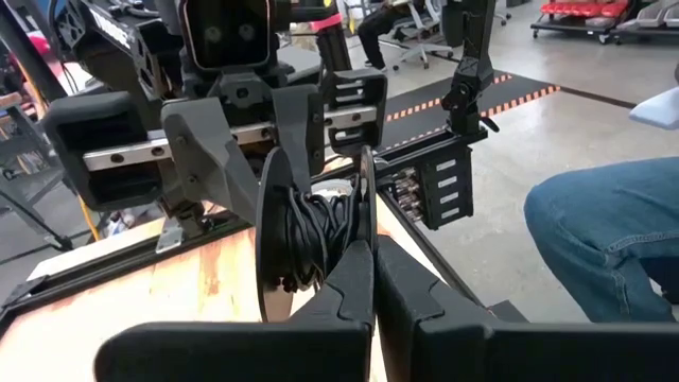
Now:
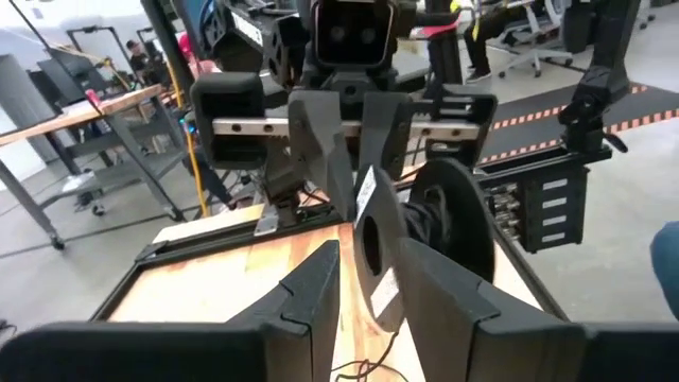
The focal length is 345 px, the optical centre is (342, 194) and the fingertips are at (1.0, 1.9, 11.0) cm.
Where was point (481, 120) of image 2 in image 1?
[375, 101]
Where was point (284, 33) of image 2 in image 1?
[149, 41]
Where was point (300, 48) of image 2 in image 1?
[174, 56]
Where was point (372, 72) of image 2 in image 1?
[261, 71]
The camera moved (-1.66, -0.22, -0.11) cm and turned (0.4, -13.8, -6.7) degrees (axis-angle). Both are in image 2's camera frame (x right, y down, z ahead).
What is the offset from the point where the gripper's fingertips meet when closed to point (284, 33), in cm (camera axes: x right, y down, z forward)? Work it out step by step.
In image 1: (149, 41)
Lens distortion: small
Corrected for the turn = (149, 41) rotated by (-0.4, 13.8, 6.7) degrees = (264, 42)
Shift in x = 264 - 284 = -20 px
Pixels from centre = 264 - 342 = -78 px
Depth = (focal length * move right - pixels from centre * move ahead) / shift = (345 * (-1.66) - (-78) * (-0.11)) / (-20) = (-572.7 - 8.58) / (-20) = -581.28 / (-20) = 29.1 cm
Right of the camera = (x - centre x) * depth / focal length = (284 - 342) * 29.1 / 345 = -4.9 cm
Down from the camera = (y - centre y) * depth / focal length = (33 - 194) * 29.1 / 345 = -13.6 cm
From the fingertips = (right, down, depth) - fingertips = (-4.9, -13.6, 29.1) - (1.0, 1.9, 11.0) = (-5.9, -15.5, 18.1) cm
Between the fingers? no
